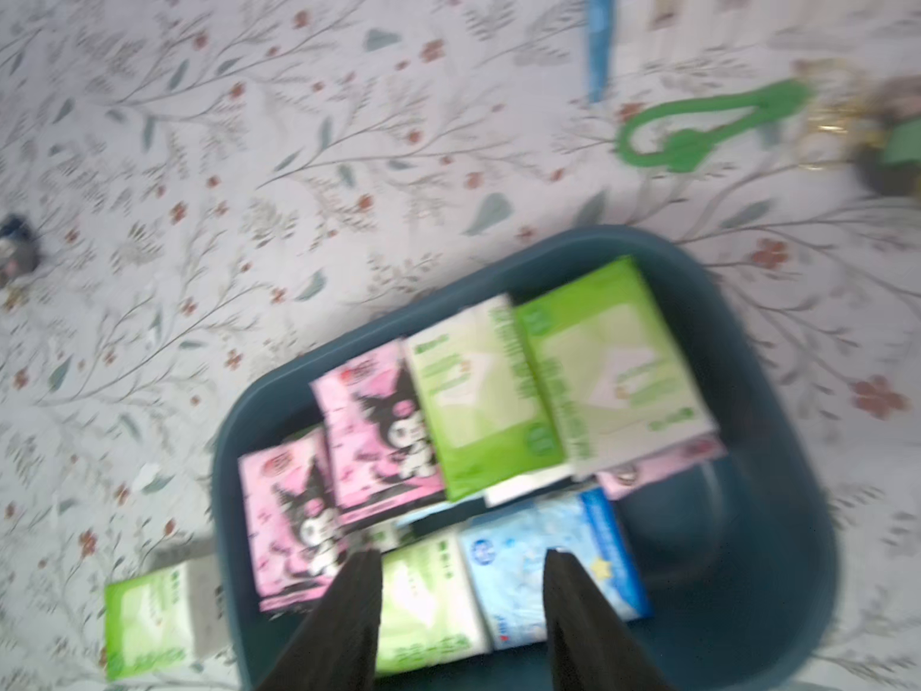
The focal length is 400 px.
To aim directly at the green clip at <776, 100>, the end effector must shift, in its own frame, up.
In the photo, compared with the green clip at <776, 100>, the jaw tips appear lower.
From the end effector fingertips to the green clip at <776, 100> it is 0.265 m.
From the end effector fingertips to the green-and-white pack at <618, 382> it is 0.095 m.
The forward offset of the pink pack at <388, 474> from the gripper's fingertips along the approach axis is 0.072 m.
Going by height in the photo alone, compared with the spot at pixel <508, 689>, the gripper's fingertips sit higher.
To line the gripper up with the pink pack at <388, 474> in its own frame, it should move 0.033 m to the left and 0.037 m down.
